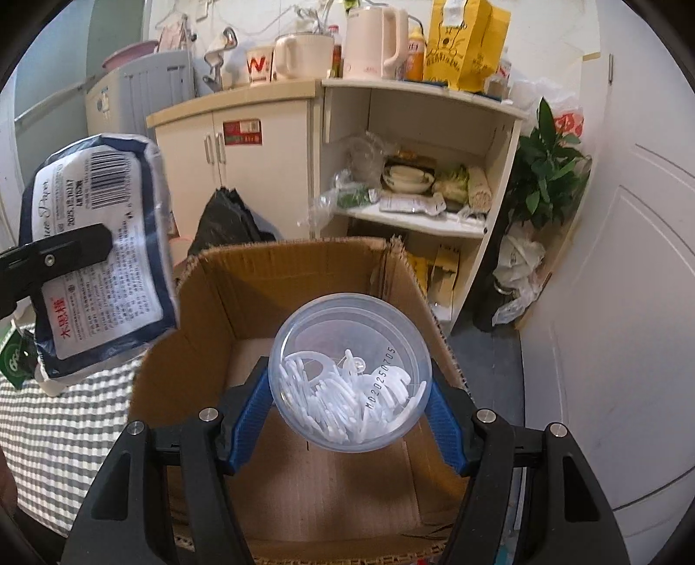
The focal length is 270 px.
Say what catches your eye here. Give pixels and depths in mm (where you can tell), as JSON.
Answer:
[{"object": "clear tub", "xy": [350, 378]}, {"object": "cardboard box", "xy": [304, 278], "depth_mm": 301}]

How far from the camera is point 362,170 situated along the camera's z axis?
0.721m

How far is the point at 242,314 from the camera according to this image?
32.2 centimetres

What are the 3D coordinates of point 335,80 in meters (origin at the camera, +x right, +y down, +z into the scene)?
(-0.028, -0.496, 0.486)

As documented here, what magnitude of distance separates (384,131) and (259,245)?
84.3 cm

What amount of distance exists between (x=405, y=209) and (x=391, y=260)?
0.488 m

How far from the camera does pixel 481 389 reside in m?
0.813

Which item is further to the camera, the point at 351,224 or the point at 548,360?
the point at 351,224

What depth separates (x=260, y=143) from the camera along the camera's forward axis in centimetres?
63.6

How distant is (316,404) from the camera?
0.287 ft

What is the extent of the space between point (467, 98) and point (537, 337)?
2.645 ft

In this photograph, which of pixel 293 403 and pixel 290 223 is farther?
pixel 290 223

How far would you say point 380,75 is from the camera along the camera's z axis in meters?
0.511

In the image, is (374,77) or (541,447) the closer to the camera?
(541,447)

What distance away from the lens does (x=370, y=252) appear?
28.6 centimetres

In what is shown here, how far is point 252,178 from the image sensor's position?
2.363 feet

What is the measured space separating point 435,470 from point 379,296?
20.6 cm

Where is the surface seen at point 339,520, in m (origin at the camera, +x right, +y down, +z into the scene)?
(-0.008, 0.224, 0.192)
